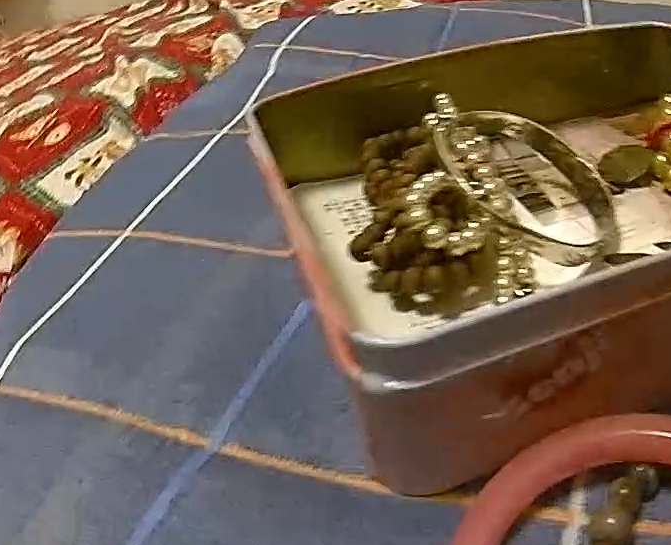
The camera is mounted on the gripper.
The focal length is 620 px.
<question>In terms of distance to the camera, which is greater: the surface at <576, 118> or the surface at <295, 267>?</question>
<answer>The surface at <576, 118>.</answer>
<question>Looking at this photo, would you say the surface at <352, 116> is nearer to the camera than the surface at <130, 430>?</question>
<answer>No.</answer>
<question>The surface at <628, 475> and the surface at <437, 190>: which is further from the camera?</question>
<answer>The surface at <437, 190>.</answer>
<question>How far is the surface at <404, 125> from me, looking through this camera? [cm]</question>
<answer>Approx. 25.1 centimetres.</answer>
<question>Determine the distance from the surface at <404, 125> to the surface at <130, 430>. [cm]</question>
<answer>Approx. 16.3 centimetres.</answer>
